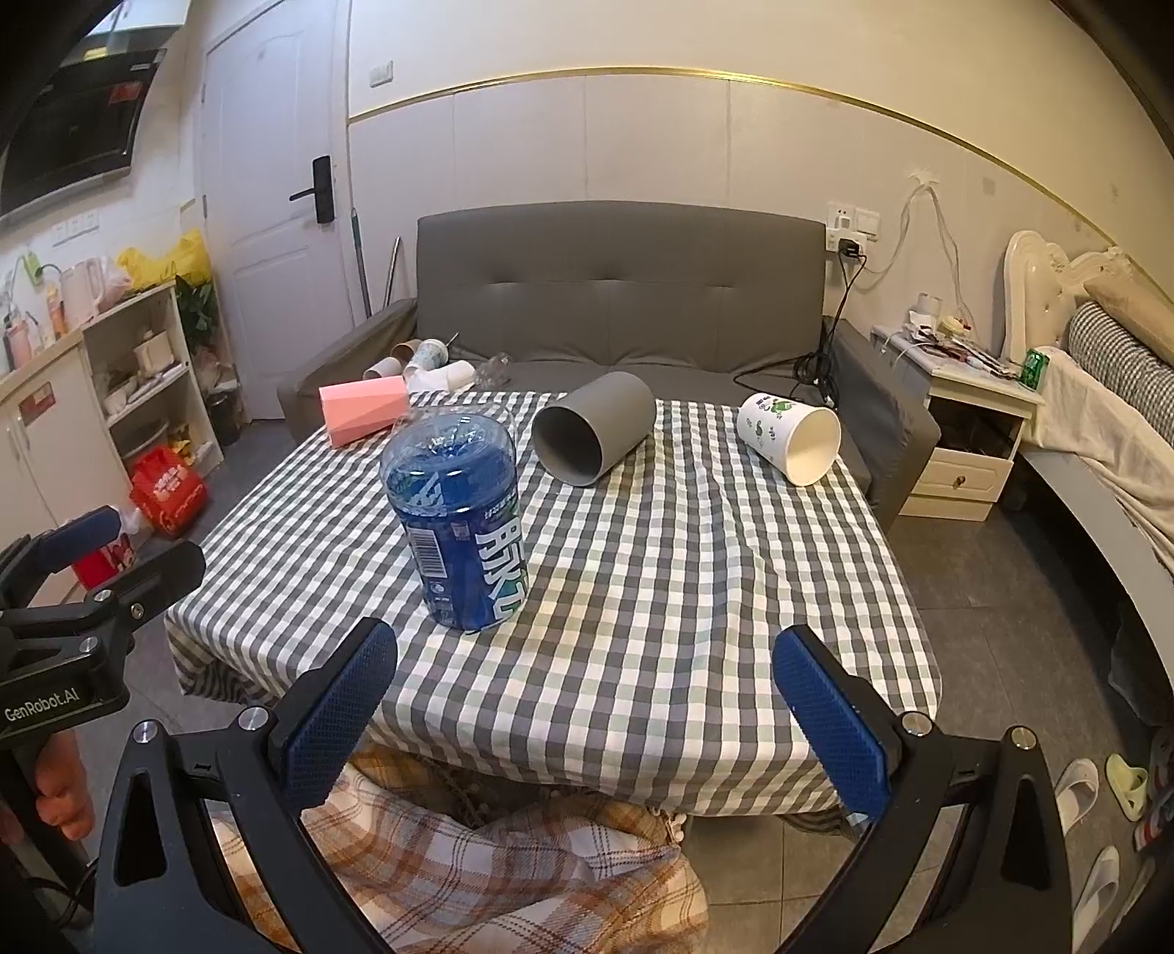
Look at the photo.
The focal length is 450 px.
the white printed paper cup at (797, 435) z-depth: 14.2 inches
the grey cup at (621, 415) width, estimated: 2.6 inches
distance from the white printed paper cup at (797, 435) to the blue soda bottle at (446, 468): 11.7 inches
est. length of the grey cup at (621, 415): 4.5 inches
